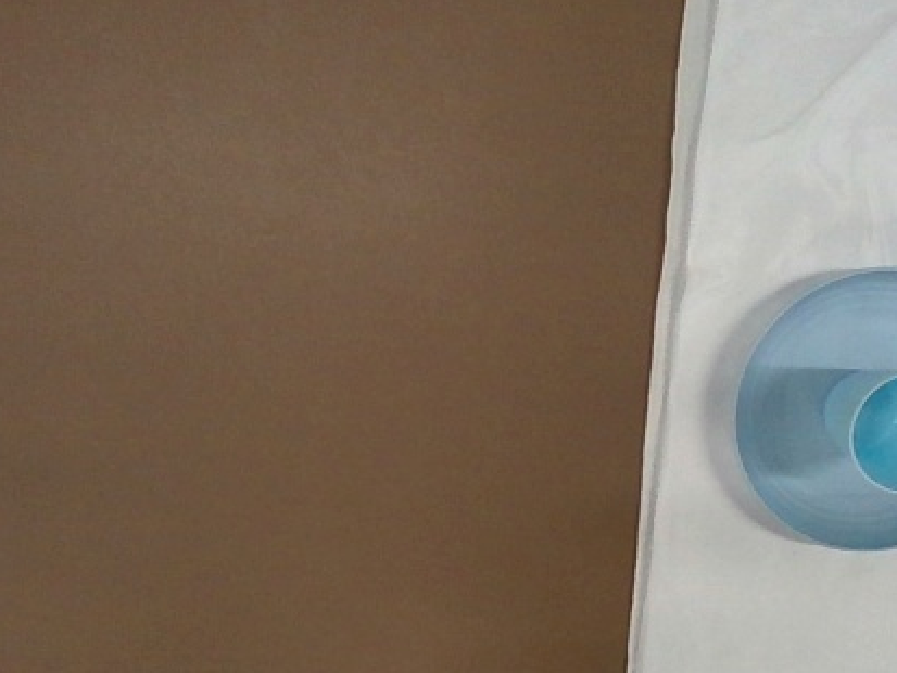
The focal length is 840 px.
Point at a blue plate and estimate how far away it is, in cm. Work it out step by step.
Position in the image: (878, 318)
Edges: (878, 270), (878, 548)
Size in pixels = 548 - 270 = 278 px
Physical size ≈ 19.5 cm
Depth = focal length × physical size / size in pixels = 840 × 19.5 / 278 = 58.9 cm
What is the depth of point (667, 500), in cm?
61.1
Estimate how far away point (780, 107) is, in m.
0.554
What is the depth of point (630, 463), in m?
0.607
